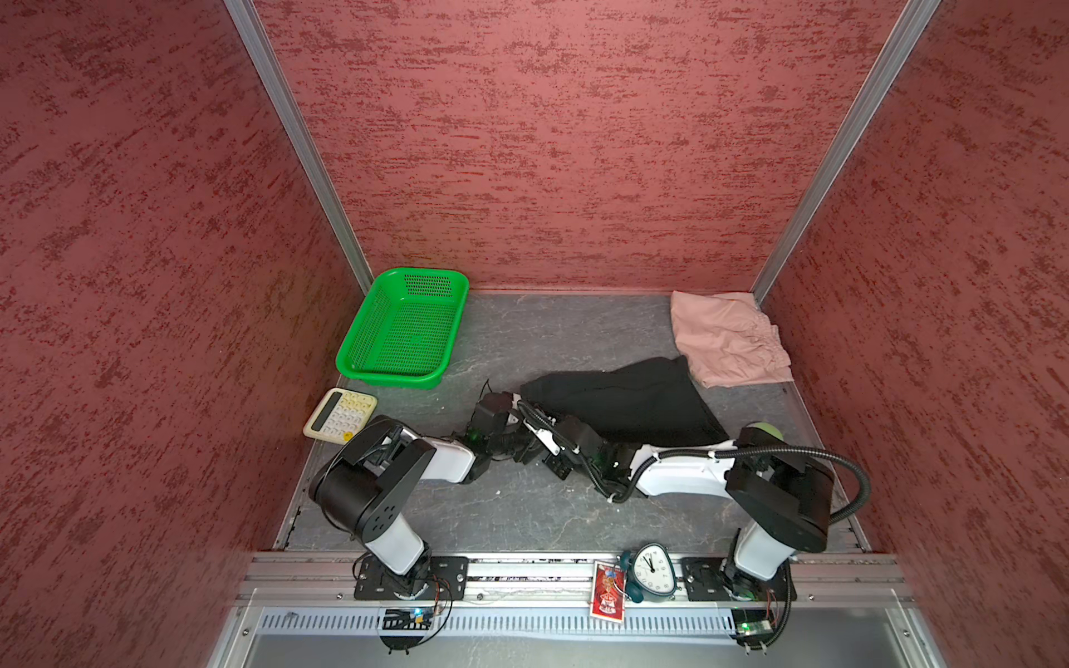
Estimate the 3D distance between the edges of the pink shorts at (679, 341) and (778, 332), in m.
0.27
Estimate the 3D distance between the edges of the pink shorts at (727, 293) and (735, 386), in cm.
29.5
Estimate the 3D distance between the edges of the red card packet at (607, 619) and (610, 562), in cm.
8.6
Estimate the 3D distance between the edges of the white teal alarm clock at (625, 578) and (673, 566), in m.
0.09
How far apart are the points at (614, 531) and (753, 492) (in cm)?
43.5
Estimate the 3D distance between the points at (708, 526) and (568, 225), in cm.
77.3
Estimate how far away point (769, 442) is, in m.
0.50
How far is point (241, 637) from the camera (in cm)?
70.0
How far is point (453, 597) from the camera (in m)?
0.73
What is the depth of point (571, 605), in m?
0.73
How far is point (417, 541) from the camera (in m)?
0.64
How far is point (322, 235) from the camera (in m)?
1.01
